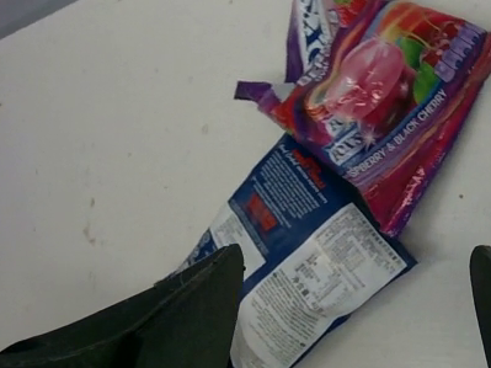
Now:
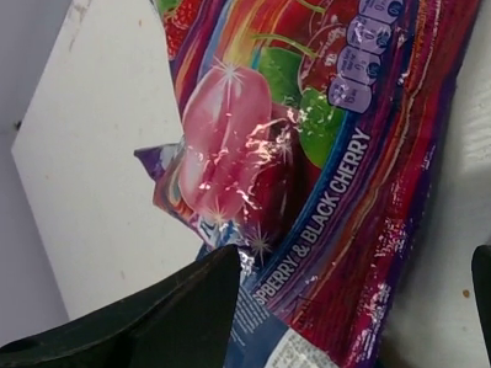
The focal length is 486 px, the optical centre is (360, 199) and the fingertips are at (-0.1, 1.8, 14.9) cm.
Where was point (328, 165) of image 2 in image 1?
[422, 104]
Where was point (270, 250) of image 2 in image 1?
[374, 143]
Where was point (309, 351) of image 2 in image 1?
[349, 227]
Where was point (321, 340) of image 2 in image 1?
[380, 205]
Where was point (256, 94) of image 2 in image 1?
[396, 57]
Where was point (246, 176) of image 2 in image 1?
[377, 98]
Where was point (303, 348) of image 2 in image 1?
[344, 226]
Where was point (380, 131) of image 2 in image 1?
[451, 94]
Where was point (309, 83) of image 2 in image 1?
[426, 60]
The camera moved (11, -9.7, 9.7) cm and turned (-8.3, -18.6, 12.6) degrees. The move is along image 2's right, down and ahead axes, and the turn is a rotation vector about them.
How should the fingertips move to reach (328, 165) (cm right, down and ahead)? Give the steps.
Same point in image 1: (422, 104)
Lens distortion: small
Without the rotation = (422, 104) rotated by (8.3, 18.6, -12.6) degrees = (566, -17)
Disparity in x = 566 - 328 = 238 px
Pixels from centre = 566 - 360 = 206 px
Depth = (focal length × move right - pixels from centre × move ahead) / disparity = (486 × 11 - 206 × 9.7) / 238 = (5346 - 1998.2) / 238 = 3347.8 / 238 = 14.1 cm
Right of the camera = (x - centre x) × depth / focal length = (328 - 360) × 14.1 / 486 = -0.9 cm
Down from the camera = (y - centre y) × depth / focal length = (165 - 199) × 14.1 / 486 = -1.0 cm
Offset = (right, down, depth) - fingertips = (-0.9, -1.0, 14.1) - (-0.1, 1.8, 14.9) = (-0.8, -2.8, -0.8) cm
Between the fingers? no
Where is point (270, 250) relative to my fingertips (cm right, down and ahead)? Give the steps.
Same point in image 1: (374, 143)
Lens distortion: small
Without the rotation = (374, 143) rotated by (8.3, 18.6, -12.6) degrees = (519, 44)
Disparity in x = 519 - 270 = 249 px
Pixels from centre = 519 - 360 = 159 px
Depth = (focal length × move right - pixels from centre × move ahead) / disparity = (486 × 11 - 159 × 9.7) / 249 = (5346 - 1542.3) / 249 = 3803.7 / 249 = 15.3 cm
Right of the camera = (x - centre x) × depth / focal length = (270 - 360) × 15.3 / 486 = -2.8 cm
Down from the camera = (y - centre y) × depth / focal length = (250 - 199) × 15.3 / 486 = 1.6 cm
Offset = (right, down, depth) - fingertips = (-2.8, 1.6, 15.3) - (-0.1, 1.8, 14.9) = (-2.7, -0.2, 0.4) cm
Between the fingers? maybe
